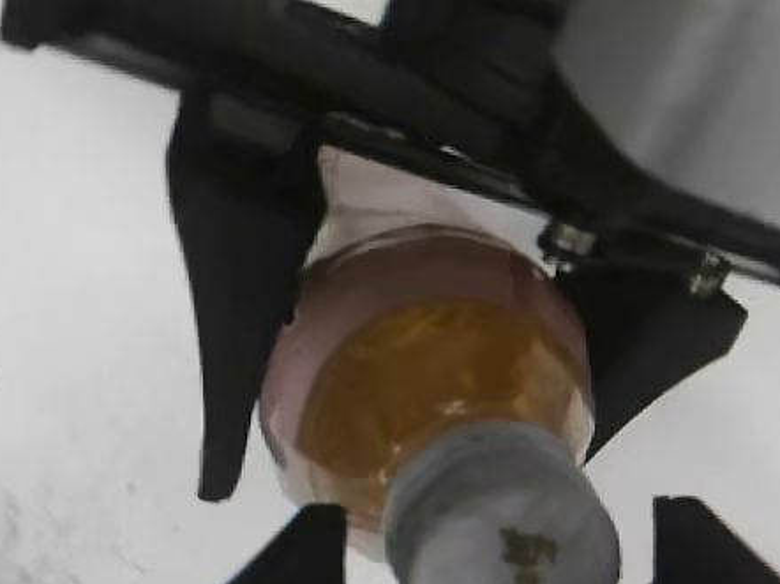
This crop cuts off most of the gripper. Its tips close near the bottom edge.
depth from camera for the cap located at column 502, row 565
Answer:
11 centimetres
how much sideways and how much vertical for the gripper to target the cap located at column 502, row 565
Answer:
0 centimetres to the left, 1 centimetre up
